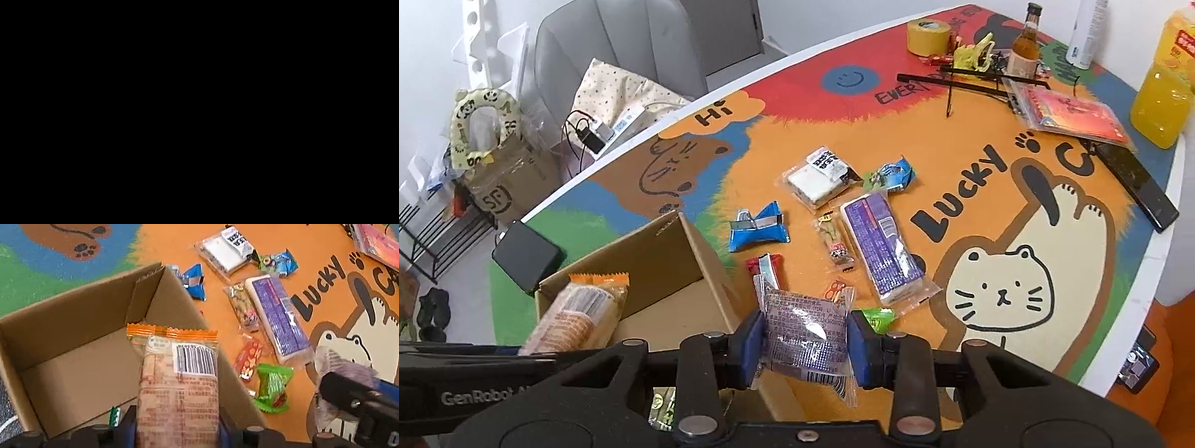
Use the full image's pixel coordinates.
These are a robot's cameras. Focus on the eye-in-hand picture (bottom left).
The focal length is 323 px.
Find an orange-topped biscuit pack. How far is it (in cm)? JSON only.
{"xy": [178, 395], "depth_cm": 13.3}
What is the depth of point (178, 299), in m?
0.265
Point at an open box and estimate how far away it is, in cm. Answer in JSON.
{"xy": [78, 352], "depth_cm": 30.5}
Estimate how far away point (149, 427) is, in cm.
12.5
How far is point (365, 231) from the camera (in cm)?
55.0
